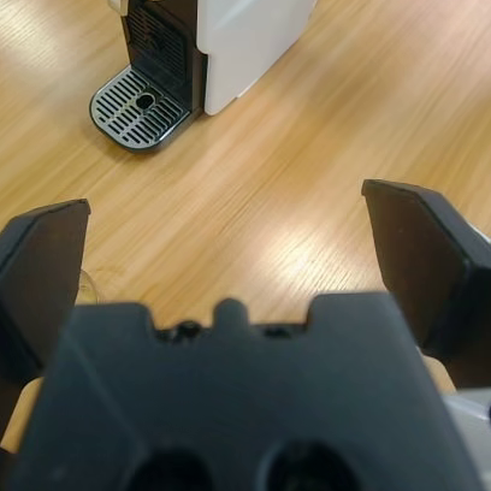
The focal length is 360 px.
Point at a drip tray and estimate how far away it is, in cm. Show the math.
Position in the image: (132, 112)
Edges: (103, 88), (168, 138)
Apparent size = sqrt((168 - 103)^2 + (138 - 88)^2) = 82 px
Actual size: about 8.3 cm
Depth = focal length * actual size / apparent size = 360 * 8.3 / 82 = 36.4 cm
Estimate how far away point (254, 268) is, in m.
0.347
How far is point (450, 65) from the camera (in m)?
0.448
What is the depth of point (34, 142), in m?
0.361
